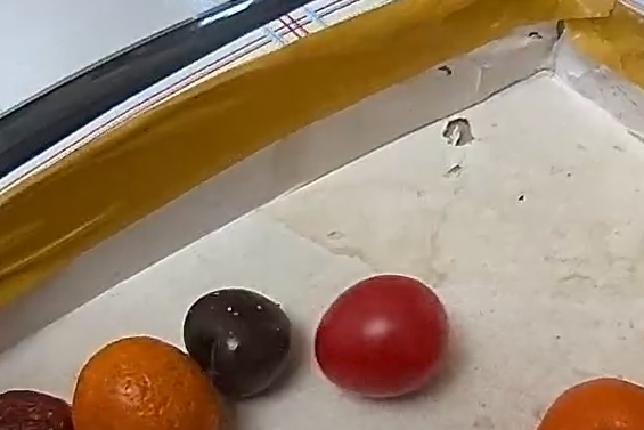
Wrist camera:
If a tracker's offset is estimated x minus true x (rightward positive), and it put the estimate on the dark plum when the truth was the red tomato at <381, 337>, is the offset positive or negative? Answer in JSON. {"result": "negative"}
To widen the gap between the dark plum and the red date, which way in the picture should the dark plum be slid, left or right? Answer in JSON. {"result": "right"}
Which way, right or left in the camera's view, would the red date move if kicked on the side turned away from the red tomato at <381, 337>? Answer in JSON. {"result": "right"}
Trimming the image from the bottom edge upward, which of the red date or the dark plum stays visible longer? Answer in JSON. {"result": "the dark plum"}
